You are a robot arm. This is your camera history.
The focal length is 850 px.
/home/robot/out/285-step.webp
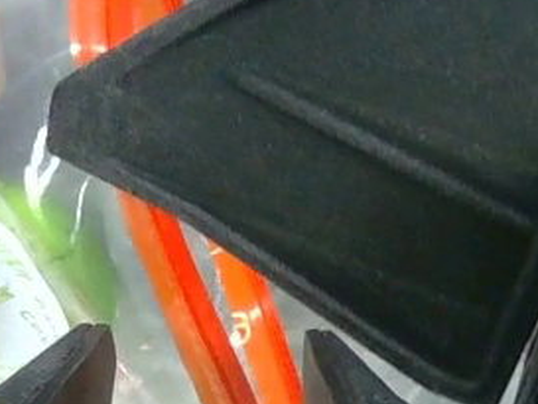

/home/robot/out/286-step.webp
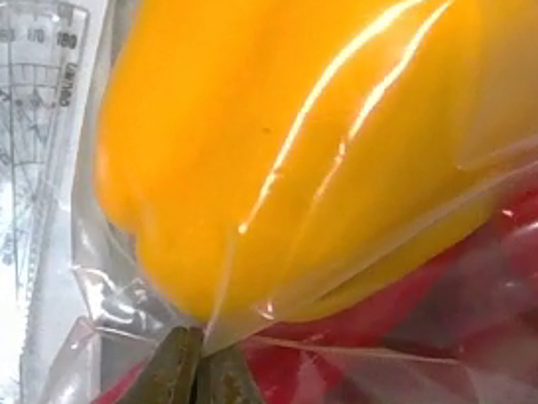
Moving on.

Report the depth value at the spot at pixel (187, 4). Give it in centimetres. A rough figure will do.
13
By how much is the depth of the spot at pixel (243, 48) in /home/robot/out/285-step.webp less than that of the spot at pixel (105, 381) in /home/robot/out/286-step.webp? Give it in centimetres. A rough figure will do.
10
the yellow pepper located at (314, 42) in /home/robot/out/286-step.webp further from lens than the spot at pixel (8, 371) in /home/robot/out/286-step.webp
no
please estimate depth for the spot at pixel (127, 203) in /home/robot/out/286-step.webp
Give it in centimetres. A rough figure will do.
13
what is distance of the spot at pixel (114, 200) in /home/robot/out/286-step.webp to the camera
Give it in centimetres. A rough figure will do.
14
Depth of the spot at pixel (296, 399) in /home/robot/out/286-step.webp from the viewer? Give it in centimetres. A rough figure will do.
15
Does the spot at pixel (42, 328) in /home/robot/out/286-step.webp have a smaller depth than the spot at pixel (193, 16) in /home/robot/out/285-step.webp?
no
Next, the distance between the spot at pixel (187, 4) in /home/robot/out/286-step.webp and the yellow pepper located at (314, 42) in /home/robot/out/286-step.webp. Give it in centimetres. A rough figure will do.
2
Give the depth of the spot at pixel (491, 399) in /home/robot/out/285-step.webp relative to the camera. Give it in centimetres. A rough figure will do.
10
